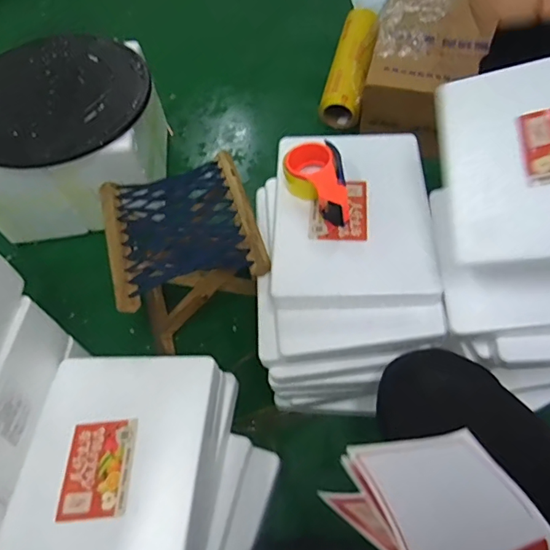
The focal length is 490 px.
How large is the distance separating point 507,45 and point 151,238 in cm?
80.6

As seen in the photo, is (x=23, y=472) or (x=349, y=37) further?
(x=349, y=37)

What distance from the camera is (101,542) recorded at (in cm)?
68.5

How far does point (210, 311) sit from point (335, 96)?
2.108 feet

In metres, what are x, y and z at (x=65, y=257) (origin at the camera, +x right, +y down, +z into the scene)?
(-0.472, -0.042, 1.160)

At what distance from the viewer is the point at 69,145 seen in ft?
3.13

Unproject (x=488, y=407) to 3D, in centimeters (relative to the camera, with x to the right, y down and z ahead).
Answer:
(27.3, 16.9, 60.7)

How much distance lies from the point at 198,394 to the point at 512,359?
0.47 metres

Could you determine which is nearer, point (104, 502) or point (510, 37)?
point (104, 502)

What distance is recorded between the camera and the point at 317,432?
0.90 meters

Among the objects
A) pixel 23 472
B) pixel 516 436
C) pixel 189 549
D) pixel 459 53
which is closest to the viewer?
pixel 516 436

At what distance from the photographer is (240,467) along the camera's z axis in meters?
0.85

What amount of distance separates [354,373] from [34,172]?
72.1 cm

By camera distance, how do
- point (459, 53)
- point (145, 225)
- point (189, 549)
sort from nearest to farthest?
1. point (189, 549)
2. point (145, 225)
3. point (459, 53)

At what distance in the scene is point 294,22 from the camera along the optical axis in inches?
65.02

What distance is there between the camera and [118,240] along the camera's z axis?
0.88 metres

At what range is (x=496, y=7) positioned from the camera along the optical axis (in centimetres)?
89.0

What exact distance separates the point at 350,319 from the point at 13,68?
35.46 inches

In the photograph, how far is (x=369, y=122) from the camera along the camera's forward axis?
4.179 feet

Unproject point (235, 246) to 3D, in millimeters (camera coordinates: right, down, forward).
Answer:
(-66, -49, 838)

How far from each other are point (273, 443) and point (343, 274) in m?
0.35

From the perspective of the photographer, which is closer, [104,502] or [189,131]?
[104,502]

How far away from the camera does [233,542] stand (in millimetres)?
798
